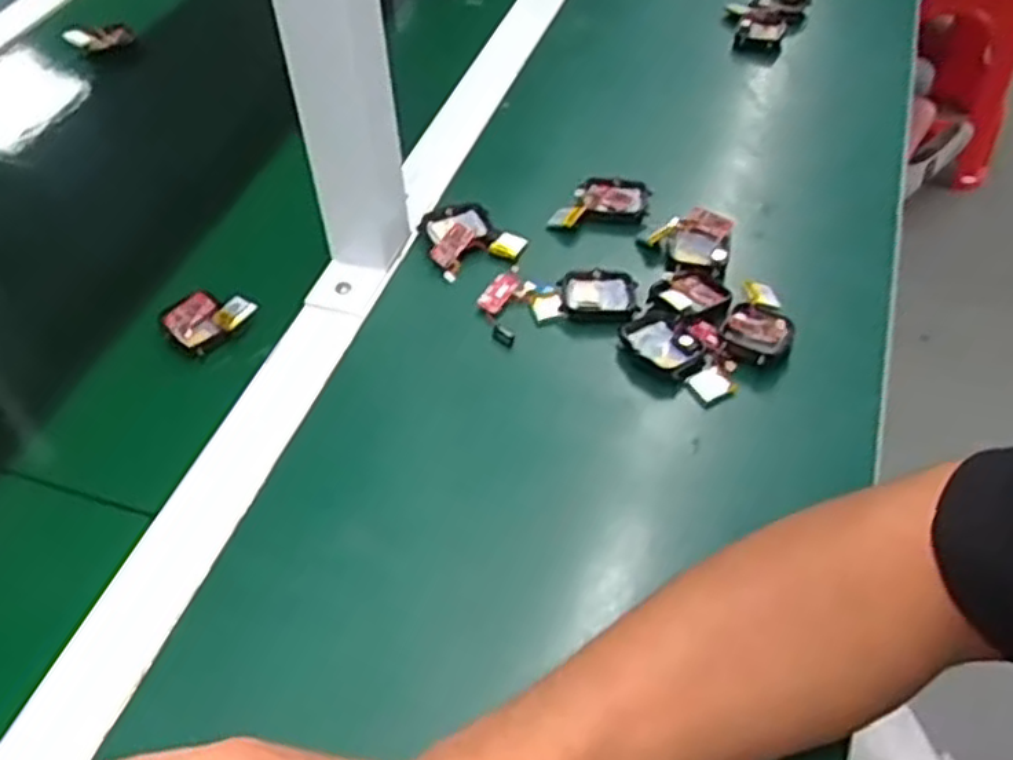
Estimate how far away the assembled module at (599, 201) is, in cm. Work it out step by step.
Edge pixels: (547, 221), (648, 211)
Real span ≈ 6.8 cm
Apparent span = sqrt((648 - 547)^2 + (221 - 211)^2) = 101 px
Focal length ≈ 890 px
Distance = focal length * real span / apparent span = 890 * 6.8 / 101 = 59.9 cm
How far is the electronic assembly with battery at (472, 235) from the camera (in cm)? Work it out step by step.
Edge pixels: (437, 267), (526, 238)
Real span ≈ 6.1 cm
Apparent span = sqrt((526 - 437)^2 + (267 - 238)^2) = 94 px
Distance = focal length * real span / apparent span = 890 * 6.1 / 94 = 57.8 cm
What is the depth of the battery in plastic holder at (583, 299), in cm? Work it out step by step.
Edge pixels: (529, 298), (636, 295)
Real span ≈ 6.5 cm
Apparent span = sqrt((636 - 529)^2 + (298 - 295)^2) = 107 px
Distance = focal length * real span / apparent span = 890 * 6.5 / 107 = 54.1 cm
